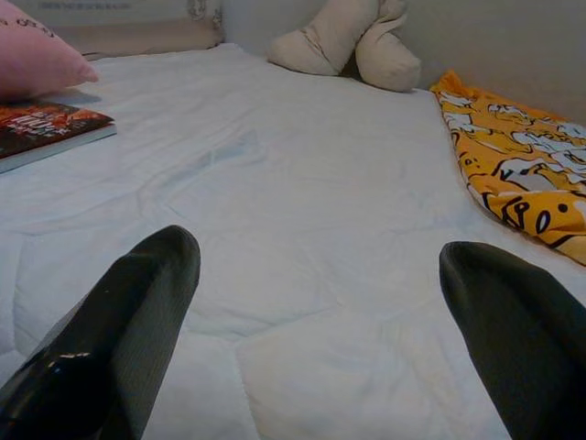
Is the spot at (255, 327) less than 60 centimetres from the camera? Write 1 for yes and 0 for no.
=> 1
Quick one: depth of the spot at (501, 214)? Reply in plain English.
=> Estimated at 47.8 centimetres.
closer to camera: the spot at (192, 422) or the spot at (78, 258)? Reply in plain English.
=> The spot at (192, 422) is closer.
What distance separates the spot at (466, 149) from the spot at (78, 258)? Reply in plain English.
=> 63.3 centimetres or so.
